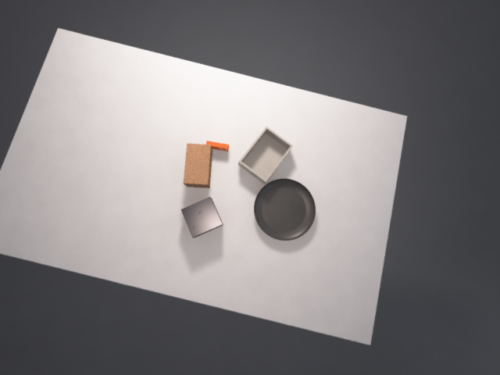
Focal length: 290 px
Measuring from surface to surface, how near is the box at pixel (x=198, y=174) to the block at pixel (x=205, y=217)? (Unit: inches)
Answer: 1.3
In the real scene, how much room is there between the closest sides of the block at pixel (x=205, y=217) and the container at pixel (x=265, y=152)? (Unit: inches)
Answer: 5.2
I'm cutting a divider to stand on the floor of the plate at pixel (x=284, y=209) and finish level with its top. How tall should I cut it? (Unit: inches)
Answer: 0.7
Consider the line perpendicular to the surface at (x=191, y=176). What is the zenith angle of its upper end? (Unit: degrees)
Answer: 0
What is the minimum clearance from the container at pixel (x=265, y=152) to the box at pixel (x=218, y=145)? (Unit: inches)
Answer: 2.0
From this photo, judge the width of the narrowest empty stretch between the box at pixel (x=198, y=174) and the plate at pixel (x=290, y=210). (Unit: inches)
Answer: 5.6
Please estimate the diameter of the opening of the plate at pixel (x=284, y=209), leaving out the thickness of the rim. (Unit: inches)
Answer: 7.2
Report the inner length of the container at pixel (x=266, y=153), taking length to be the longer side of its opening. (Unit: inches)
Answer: 5.0
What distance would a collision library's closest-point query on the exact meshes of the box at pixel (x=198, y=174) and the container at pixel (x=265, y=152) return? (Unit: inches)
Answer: 3.2
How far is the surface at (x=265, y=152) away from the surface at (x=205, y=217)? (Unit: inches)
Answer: 10.7
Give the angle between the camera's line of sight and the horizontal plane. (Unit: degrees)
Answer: 80
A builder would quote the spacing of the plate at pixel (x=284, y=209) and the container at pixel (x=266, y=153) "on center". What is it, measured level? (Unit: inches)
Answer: 6.8
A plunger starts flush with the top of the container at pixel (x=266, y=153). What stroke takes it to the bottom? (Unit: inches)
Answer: 1.5
